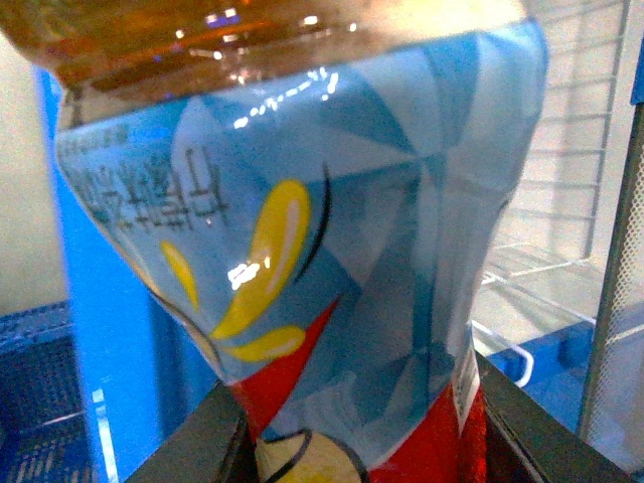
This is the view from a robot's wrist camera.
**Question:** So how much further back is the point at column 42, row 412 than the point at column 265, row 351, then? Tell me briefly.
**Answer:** 23.0 in farther.

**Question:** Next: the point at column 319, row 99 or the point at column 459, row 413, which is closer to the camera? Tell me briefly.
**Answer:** The point at column 319, row 99, I think.

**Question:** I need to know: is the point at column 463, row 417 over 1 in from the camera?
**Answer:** Yes.

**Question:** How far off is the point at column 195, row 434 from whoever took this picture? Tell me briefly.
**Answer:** 2.6 in or so.

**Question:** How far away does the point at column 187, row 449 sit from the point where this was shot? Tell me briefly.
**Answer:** 2.5 in.

